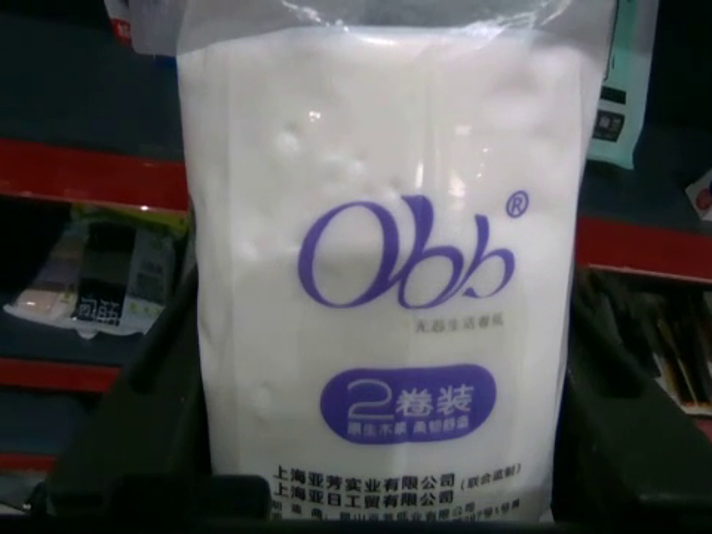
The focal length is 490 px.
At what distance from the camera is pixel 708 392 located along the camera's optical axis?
79.1 cm

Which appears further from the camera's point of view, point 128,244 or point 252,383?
point 128,244

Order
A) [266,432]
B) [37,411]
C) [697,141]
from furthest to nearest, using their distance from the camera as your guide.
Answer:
[37,411], [697,141], [266,432]

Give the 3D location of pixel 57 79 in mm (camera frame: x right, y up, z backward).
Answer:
(-229, 144, -359)

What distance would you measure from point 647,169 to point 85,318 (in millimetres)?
676

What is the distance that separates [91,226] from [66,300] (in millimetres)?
130

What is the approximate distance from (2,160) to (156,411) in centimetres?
33.3

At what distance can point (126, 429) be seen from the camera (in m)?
0.068

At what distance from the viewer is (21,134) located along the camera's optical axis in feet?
1.045

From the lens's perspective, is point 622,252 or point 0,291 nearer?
point 622,252

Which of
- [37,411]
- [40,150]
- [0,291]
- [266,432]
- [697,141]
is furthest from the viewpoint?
[37,411]

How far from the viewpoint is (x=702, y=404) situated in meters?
0.786

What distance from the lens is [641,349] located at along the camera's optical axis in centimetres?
82.2

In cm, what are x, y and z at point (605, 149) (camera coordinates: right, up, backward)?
(22.3, 10.6, -44.8)

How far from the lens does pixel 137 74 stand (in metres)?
0.380

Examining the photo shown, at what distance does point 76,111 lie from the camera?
0.343m

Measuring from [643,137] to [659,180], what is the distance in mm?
83

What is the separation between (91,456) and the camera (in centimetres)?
6.2

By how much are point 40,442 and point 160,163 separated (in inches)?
33.56

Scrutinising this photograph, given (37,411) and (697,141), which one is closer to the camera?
(697,141)

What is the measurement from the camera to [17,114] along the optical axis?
32.9 cm

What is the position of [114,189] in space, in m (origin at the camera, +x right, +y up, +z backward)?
(-0.169, 0.055, -0.332)

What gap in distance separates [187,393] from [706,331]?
98.2cm
